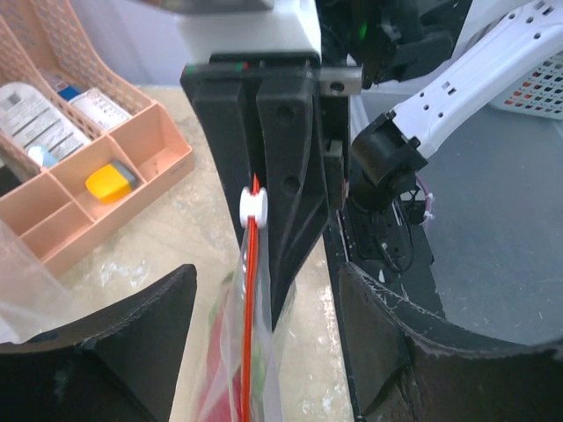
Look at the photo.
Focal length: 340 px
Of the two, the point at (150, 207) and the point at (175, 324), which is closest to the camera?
the point at (175, 324)
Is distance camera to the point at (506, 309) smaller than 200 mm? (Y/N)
N
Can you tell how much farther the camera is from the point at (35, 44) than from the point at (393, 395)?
444 mm
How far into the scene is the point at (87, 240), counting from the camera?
411 mm
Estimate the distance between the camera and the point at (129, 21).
553 mm
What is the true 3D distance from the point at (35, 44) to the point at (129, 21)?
145 mm
